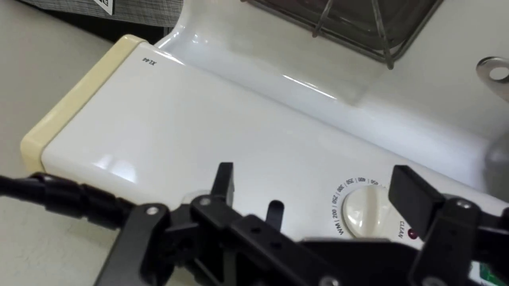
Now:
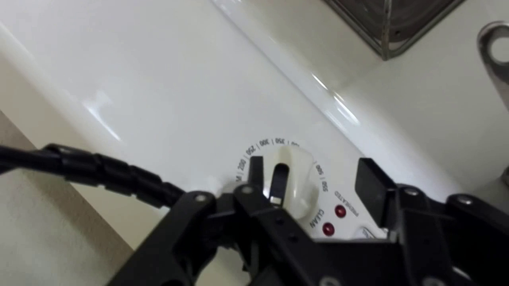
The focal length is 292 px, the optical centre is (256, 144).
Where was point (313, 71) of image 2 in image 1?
[330, 91]
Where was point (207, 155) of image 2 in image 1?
[309, 217]
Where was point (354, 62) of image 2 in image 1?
[363, 74]
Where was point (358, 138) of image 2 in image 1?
[388, 131]
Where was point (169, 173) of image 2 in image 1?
hidden
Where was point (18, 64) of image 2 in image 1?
hidden
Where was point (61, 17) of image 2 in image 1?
[166, 160]
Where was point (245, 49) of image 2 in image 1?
[290, 117]
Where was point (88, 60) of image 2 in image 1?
[200, 184]
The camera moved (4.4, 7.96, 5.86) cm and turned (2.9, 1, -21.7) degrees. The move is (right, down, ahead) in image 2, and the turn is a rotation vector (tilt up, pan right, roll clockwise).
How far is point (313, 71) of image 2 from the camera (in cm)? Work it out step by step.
In image 1: (330, 91)
Lens distortion: small
With the camera's turn undone = (330, 91) rotated by (-2.9, -1, 21.7) degrees = (336, 136)
Parallax in y = 136 - 71 = 65 px
Pixels from centre = 136 - 144 = -8 px
Depth = (focal length * move down - pixels from centre * move ahead) / parallax = (292 * 7.96 - (-8) * 5.86) / 65 = (2324.32 - (-46.88)) / 65 = 2371.2 / 65 = 36.5 cm
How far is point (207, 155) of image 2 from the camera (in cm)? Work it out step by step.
In image 1: (309, 217)
Lens distortion: small
With the camera's turn undone = (309, 217) rotated by (-2.9, -1, 21.7) degrees = (271, 246)
Parallax in y = 246 - 155 = 91 px
Pixels from centre = 246 - 144 = 102 px
Depth = (focal length * move down - pixels from centre * move ahead) / parallax = (292 * 7.96 - 102 * 5.86) / 91 = (2324.32 - 597.72) / 91 = 1726.6 / 91 = 19.0 cm
